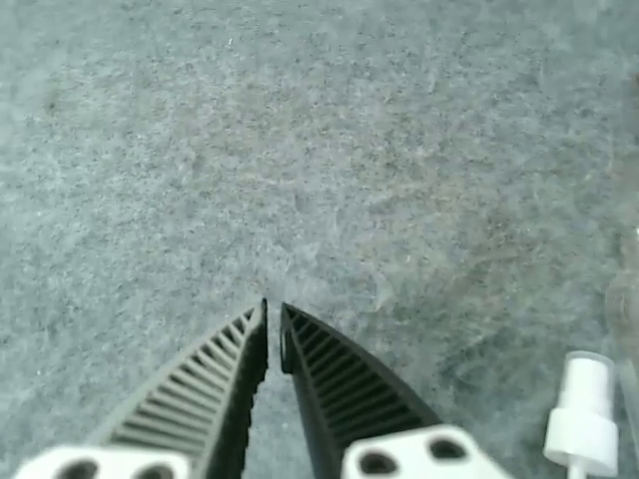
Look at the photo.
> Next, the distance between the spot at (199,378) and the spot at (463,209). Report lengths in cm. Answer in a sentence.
The real-world distance between the spot at (199,378) and the spot at (463,209) is approximately 16 cm.
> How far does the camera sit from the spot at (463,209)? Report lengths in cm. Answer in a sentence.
The estimated depth of the spot at (463,209) from the camera is 22 cm.
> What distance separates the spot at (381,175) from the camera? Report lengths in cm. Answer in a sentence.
Along the camera's viewing axis, the spot at (381,175) is 23 cm out.
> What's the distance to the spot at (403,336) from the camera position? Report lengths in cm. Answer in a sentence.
The picture puts the spot at (403,336) at a depth of 20 cm.
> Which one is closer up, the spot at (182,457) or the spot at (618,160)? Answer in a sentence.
Measured from the camera, the closer of the spot at (182,457) and the spot at (618,160) is the spot at (182,457).
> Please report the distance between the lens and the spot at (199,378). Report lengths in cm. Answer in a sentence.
From the look of it, the spot at (199,378) is 10 cm from the camera.
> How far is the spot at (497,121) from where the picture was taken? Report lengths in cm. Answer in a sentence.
The picture puts the spot at (497,121) at a depth of 23 cm.
